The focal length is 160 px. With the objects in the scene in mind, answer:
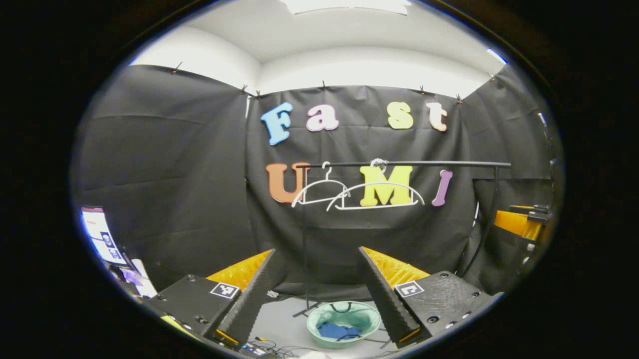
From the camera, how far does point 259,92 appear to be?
1092mm

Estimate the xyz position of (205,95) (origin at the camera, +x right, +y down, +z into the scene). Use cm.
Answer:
(-73.8, -64.0, 69.0)

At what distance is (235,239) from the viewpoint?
2.935ft

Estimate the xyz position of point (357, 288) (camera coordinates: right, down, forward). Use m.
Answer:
(0.298, 0.943, 0.956)

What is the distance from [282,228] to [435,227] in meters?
1.067

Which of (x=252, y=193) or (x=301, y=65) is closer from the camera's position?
(x=252, y=193)

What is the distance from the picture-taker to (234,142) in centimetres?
96.0

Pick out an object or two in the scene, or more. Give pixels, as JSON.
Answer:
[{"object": "blue garment", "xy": [338, 330]}, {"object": "thin black stand", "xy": [304, 260]}, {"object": "black rail", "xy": [424, 163]}, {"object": "lit screen", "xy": [100, 234]}, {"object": "pale green hamper", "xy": [319, 336]}]

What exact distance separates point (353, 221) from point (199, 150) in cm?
105.3

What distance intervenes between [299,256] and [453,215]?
1184 millimetres

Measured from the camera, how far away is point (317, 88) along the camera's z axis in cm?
102.6

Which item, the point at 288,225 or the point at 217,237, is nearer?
the point at 217,237

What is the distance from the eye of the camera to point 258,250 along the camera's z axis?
1.048 m

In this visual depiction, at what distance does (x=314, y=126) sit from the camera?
1.021 m

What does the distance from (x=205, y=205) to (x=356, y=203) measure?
910 millimetres

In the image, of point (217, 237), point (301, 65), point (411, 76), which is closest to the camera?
point (217, 237)

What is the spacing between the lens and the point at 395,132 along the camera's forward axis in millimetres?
891

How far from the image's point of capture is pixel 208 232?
73.5 centimetres
